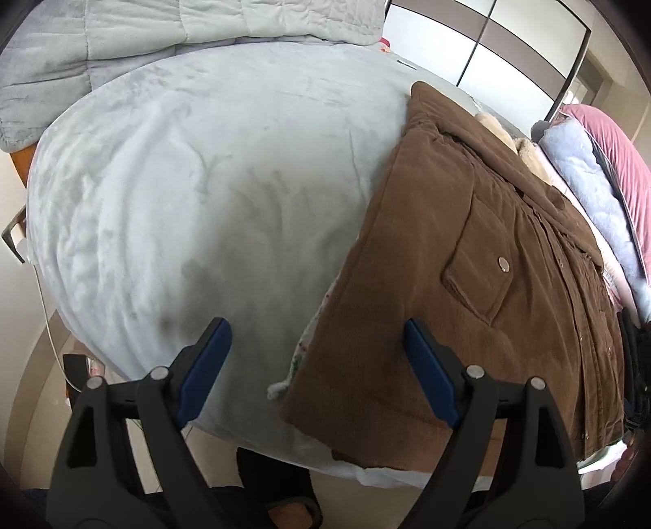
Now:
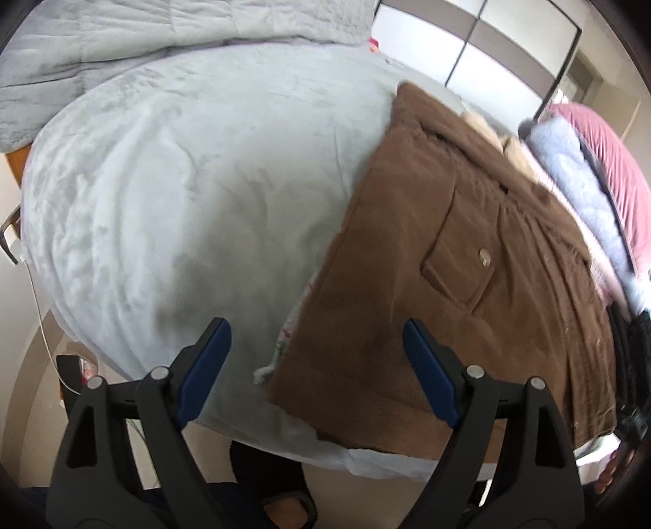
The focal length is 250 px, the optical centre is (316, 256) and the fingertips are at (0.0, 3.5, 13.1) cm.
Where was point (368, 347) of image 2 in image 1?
[384, 361]
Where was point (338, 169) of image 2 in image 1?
[355, 173]
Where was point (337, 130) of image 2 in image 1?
[353, 132]
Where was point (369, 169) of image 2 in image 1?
[388, 172]
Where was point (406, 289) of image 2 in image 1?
[424, 298]
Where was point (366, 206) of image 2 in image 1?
[387, 211]
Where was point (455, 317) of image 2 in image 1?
[476, 329]
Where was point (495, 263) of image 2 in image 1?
[514, 271]
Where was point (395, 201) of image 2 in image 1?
[415, 206]
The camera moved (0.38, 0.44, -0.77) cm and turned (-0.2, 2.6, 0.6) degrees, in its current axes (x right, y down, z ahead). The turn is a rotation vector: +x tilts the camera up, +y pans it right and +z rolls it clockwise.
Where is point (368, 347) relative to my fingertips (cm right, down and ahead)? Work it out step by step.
Same point in image 1: (384, 361)
Lens distortion: too large to triangulate
Estimated depth ≈ 11.2 cm
Right of the camera ≈ 2.5 cm
Down from the camera ≈ 4.3 cm
From the fingertips = (right, down, depth) - fingertips = (2.5, 4.3, 11.2) - (0.0, 3.5, 13.1) = (2.5, 0.8, -1.9) cm
Between the fingers? maybe
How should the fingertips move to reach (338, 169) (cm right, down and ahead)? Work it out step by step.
Same point in image 1: (355, 173)
Lens distortion: small
Without the rotation = (355, 173) rotated by (0.2, -2.6, -0.6) degrees = (343, 172)
Disparity in x = 343 - 338 = 5 px, too small to triangulate
Estimated depth ≈ 22.6 cm
Right of the camera ≈ 2.1 cm
Down from the camera ≈ -8.2 cm
From the fingertips = (right, down, depth) - fingertips = (2.1, -8.2, 22.6) - (0.0, 3.5, 13.1) = (2.1, -11.7, 9.5) cm
Between the fingers? no
